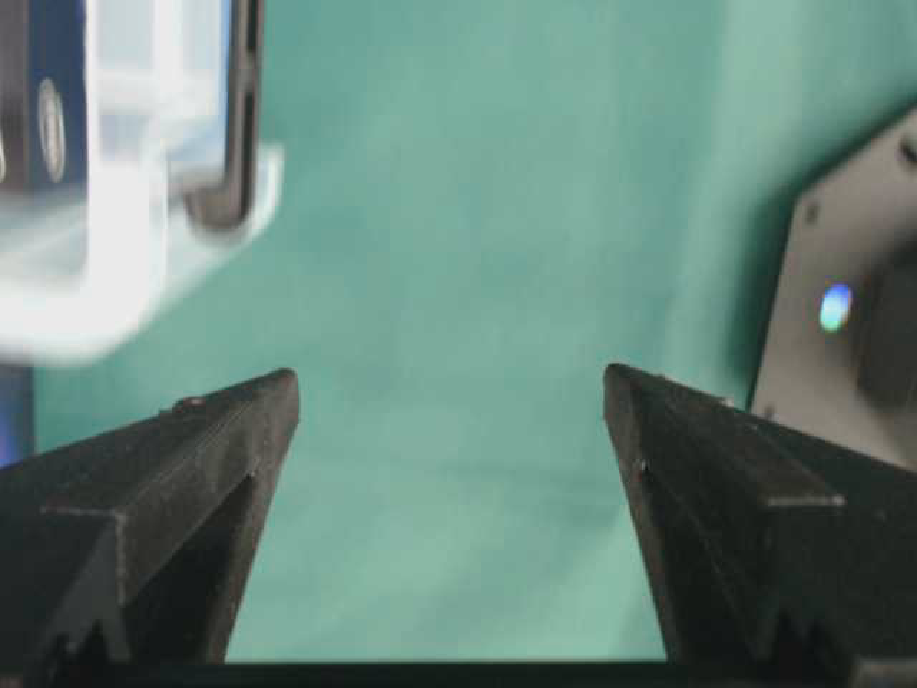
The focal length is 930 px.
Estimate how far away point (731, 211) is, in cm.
36.8
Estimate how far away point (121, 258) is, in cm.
21.6
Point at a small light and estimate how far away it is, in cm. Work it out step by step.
Position in the image: (846, 307)
Opposite edges: (830, 331), (839, 284)
Size in the image = √((839 - 830)² + (331 - 284)²) = 48 px
Actual size ≈ 1.8 cm
Distance from the camera = focal length · actual size / size in the image = 930 · 1.8 / 48 = 34.9 cm
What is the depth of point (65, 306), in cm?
21.8
